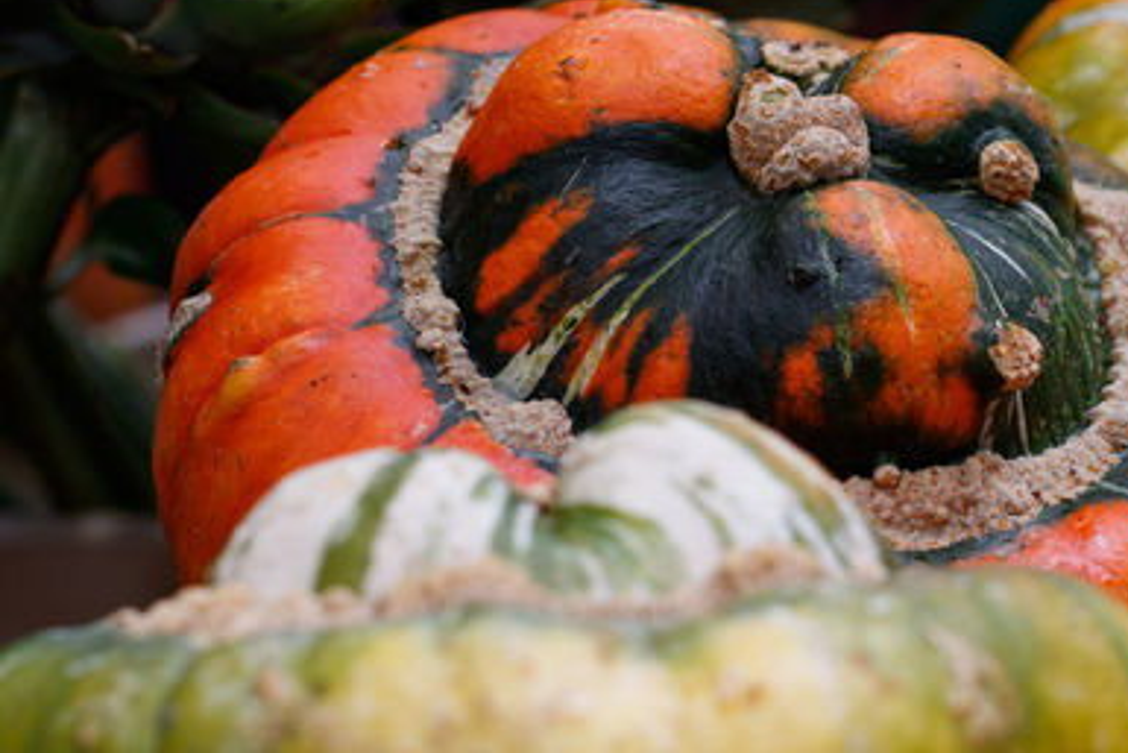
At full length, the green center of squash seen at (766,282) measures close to 12.5 centimeters.
